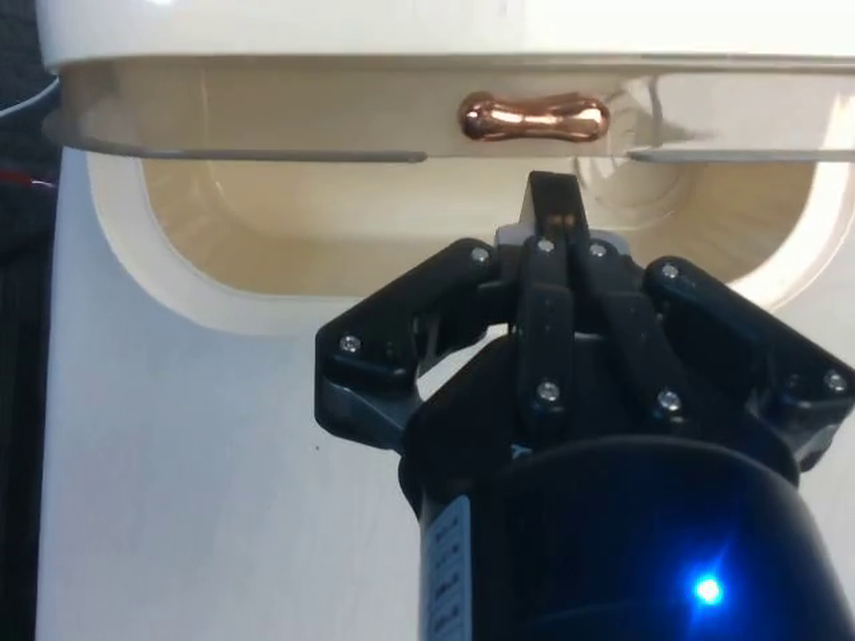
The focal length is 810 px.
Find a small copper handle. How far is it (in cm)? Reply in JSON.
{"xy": [568, 116], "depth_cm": 24.2}
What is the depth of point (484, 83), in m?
0.238
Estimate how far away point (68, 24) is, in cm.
23.7
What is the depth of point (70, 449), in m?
0.553
